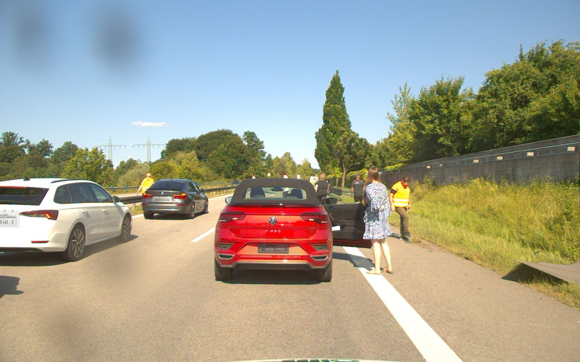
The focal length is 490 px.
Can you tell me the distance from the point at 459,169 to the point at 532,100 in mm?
5481

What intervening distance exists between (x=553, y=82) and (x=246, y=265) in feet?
64.1

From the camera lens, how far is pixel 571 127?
17.3 meters

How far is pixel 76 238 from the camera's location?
8.87m

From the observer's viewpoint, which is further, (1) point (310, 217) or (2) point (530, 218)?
(2) point (530, 218)

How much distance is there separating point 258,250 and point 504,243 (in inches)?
270

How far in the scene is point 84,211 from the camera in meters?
9.21

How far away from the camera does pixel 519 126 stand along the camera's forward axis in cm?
2161

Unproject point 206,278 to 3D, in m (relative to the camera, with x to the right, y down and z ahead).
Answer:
(-1.37, 1.48, 7.53)

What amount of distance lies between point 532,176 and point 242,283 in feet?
47.0

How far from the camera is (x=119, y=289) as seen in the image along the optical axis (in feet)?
22.2

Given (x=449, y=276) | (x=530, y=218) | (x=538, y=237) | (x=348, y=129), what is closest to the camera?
(x=449, y=276)

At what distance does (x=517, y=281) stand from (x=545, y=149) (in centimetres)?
1076

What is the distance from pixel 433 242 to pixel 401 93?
108ft

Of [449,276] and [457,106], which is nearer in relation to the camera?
[449,276]

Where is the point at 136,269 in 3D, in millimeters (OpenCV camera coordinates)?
(-2661, 1462, 8198)

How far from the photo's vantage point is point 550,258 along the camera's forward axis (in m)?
10.1

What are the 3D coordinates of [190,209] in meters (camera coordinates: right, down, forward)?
(-3.85, 1.12, 18.08)

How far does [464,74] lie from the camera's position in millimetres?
29647

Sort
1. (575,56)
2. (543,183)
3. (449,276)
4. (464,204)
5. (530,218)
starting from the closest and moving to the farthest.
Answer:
1. (449,276)
2. (530,218)
3. (543,183)
4. (575,56)
5. (464,204)

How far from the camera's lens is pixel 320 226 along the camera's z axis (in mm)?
6876

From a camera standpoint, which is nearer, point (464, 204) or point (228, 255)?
point (228, 255)

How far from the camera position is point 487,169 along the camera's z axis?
21.6m
